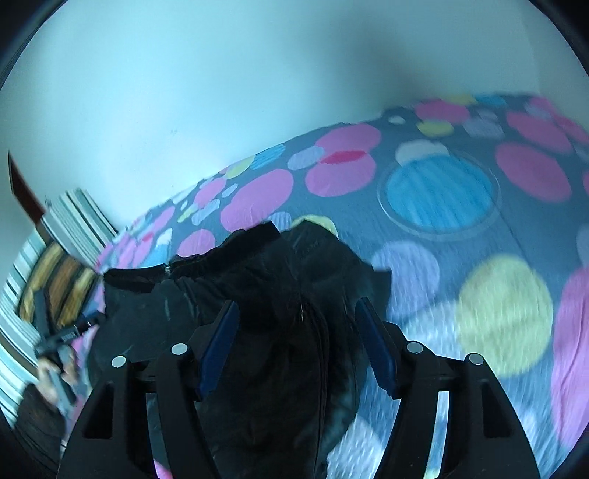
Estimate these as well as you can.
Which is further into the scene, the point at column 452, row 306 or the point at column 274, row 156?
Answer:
It's the point at column 274, row 156.
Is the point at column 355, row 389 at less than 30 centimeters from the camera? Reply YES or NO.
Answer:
YES
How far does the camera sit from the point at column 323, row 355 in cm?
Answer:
It's 15 centimeters away.
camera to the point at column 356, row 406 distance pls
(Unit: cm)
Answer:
The point at column 356, row 406 sits about 13 centimeters away.
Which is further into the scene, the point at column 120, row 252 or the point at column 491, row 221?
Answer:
The point at column 120, row 252 is further away.
